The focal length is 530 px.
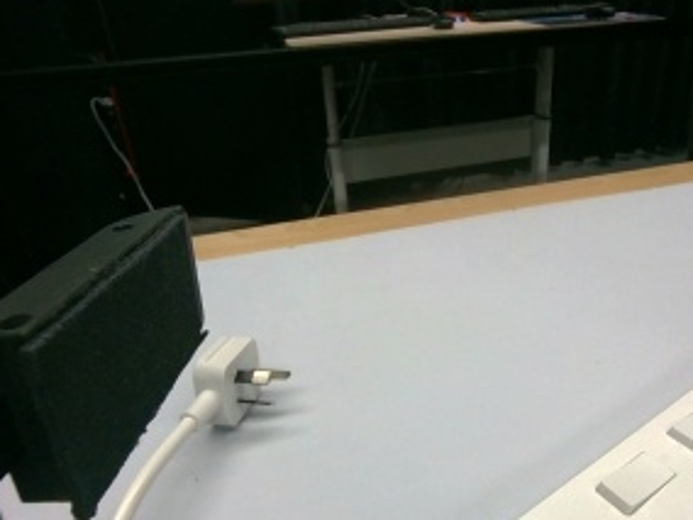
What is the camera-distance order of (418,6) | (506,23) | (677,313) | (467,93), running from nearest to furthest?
1. (677,313)
2. (506,23)
3. (418,6)
4. (467,93)

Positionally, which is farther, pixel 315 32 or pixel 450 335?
pixel 315 32

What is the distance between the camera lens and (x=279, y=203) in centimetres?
204.6

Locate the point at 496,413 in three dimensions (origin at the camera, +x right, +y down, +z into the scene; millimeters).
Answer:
(75, 77, 258)

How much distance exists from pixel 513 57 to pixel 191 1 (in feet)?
3.892

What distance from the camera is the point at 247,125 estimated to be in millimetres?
1923

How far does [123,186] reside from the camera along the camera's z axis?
1.969 m

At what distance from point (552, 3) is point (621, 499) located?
2.165m

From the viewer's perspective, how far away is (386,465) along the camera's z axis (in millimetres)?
240

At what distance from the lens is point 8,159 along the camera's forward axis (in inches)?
58.47

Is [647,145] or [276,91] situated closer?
[276,91]

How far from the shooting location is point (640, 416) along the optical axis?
243mm

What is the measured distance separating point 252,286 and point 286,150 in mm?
1619

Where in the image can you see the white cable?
[154,472]

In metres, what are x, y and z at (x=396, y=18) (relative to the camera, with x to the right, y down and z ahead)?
(0.160, -0.767, 1.659)

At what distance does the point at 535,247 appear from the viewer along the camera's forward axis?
0.411 meters

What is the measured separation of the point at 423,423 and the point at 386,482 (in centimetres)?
3.8

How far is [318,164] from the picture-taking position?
1980 millimetres
